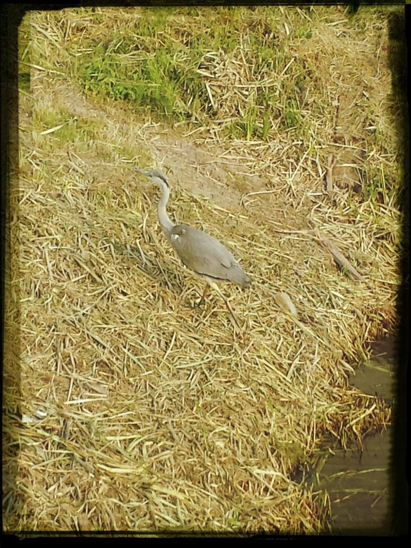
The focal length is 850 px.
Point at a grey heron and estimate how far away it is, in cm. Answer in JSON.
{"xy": [198, 247], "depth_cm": 421.4}
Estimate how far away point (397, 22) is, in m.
4.295
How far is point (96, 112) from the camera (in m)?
4.262
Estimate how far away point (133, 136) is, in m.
4.259
